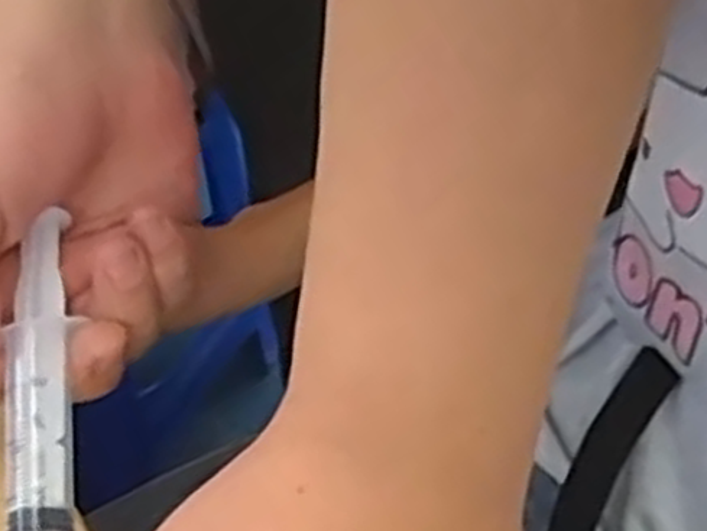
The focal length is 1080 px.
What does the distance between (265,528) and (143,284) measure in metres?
0.114

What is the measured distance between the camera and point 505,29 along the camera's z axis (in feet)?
0.735

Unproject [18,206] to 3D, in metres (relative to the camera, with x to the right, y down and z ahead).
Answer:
(-0.105, -0.019, 0.332)

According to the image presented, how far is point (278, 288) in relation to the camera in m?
0.454

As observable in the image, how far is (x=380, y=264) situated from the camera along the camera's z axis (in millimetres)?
241

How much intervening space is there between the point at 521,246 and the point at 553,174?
0.017m

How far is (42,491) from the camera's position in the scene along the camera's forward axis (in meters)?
0.311

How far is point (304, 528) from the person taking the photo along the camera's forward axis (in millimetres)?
254

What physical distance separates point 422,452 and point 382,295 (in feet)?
0.126

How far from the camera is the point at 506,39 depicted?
0.225m

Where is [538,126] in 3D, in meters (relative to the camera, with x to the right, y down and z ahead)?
(0.038, -0.029, 0.233)

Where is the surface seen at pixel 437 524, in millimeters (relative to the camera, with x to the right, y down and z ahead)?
(20, 61, 256)

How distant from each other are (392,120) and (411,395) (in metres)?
0.063

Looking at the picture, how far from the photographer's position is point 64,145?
0.335 meters

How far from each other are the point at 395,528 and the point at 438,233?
71 mm

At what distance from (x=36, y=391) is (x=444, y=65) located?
0.169m

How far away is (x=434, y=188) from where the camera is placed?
23.5 centimetres

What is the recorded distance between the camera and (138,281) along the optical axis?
0.343 meters
